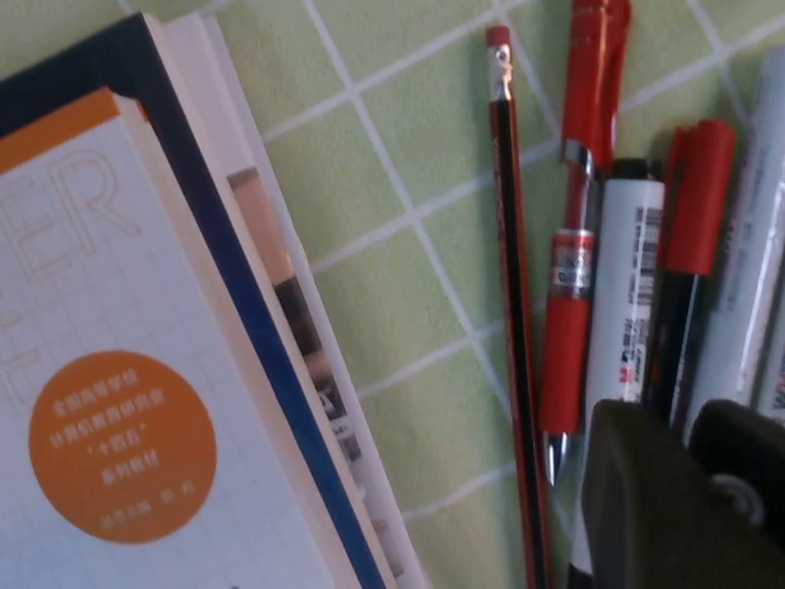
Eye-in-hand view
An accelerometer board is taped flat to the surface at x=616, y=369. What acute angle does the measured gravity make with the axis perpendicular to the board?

around 12°

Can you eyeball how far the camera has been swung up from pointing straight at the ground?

around 6°

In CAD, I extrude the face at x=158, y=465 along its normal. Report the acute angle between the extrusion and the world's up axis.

around 1°

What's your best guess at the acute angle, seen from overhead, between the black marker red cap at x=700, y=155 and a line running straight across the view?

around 83°

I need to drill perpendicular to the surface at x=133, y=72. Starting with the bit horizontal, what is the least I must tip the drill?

around 88°

